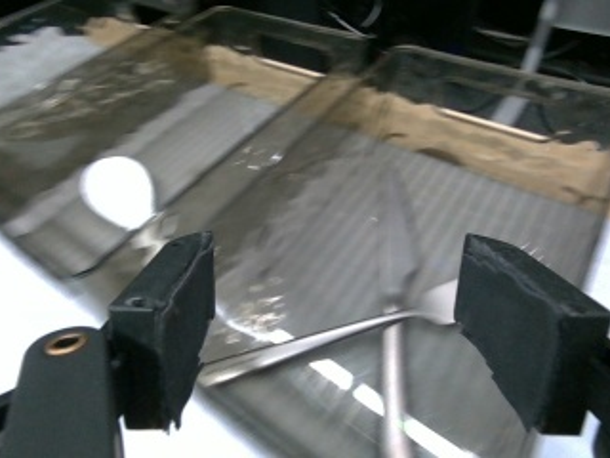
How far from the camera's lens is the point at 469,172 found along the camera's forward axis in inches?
12.43

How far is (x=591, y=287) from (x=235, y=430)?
215 mm

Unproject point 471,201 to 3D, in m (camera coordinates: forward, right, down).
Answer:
(0.298, 0.119, -0.020)

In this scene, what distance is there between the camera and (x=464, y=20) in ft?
4.11

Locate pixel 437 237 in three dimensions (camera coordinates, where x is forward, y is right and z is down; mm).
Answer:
(279, 88, 6)

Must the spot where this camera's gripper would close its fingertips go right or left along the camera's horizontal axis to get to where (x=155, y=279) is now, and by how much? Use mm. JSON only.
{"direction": "left", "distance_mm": 33}

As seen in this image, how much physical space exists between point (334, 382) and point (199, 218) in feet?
0.38

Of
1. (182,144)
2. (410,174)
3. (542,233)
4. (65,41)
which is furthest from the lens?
(65,41)

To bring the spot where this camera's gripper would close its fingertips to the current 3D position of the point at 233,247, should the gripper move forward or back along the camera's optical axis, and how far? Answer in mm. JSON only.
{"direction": "forward", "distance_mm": 117}

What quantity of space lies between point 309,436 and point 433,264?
0.13m

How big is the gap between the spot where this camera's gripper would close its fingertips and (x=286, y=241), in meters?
0.16

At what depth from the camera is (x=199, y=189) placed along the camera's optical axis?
0.22 metres

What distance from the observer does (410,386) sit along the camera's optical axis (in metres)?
0.21

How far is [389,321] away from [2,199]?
30.1 centimetres

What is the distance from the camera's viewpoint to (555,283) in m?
0.07

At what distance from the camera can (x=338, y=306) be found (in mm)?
247

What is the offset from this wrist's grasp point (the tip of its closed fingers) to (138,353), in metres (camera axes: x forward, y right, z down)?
(-0.047, -0.033, 0.012)

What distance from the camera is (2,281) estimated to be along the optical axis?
0.907 feet

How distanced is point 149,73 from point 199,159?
9.3cm

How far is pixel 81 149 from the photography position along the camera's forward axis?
0.34 metres

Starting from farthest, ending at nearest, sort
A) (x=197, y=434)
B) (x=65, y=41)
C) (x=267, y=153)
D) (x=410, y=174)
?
(x=65, y=41) > (x=410, y=174) > (x=267, y=153) > (x=197, y=434)

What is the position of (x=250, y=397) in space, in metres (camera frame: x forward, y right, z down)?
(0.217, -0.029, 0.089)

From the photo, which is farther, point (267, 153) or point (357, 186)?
point (357, 186)

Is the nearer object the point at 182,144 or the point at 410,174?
the point at 410,174

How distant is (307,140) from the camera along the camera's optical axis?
0.25m

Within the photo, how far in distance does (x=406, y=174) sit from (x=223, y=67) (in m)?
0.21
